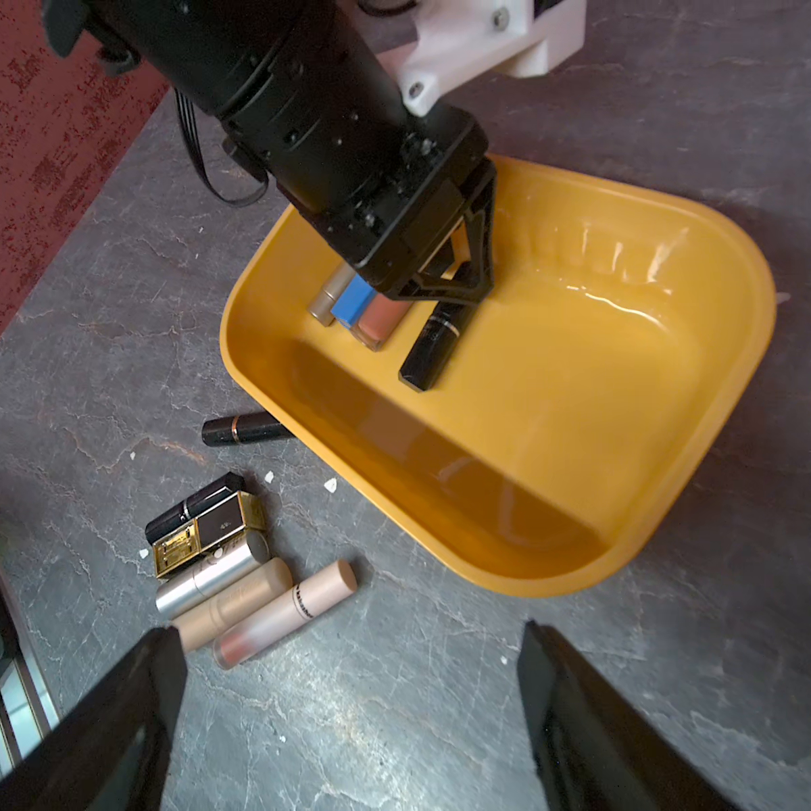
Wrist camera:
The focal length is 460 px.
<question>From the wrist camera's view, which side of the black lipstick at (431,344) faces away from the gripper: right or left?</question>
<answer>right</answer>
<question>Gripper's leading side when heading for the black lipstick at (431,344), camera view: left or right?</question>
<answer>right</answer>
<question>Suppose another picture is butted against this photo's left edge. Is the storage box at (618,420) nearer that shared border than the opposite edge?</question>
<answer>no</answer>
